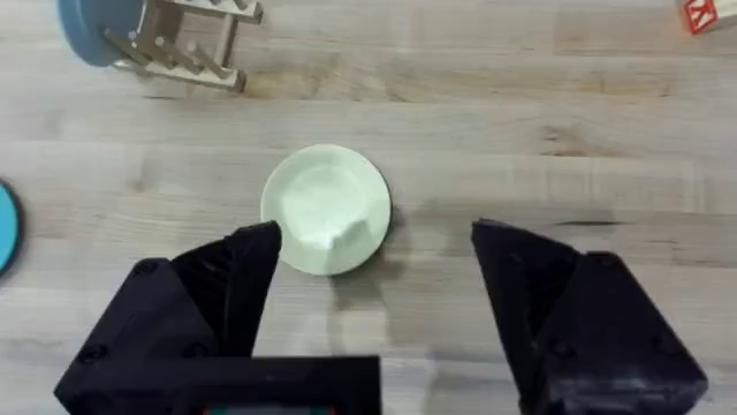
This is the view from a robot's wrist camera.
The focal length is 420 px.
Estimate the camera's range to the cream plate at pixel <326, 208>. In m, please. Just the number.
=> 0.371
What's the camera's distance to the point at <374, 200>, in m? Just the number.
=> 0.367
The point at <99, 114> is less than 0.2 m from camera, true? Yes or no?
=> no
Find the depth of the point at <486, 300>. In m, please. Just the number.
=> 0.361
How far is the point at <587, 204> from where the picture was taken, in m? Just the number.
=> 0.363
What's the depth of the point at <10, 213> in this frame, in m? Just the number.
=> 0.388
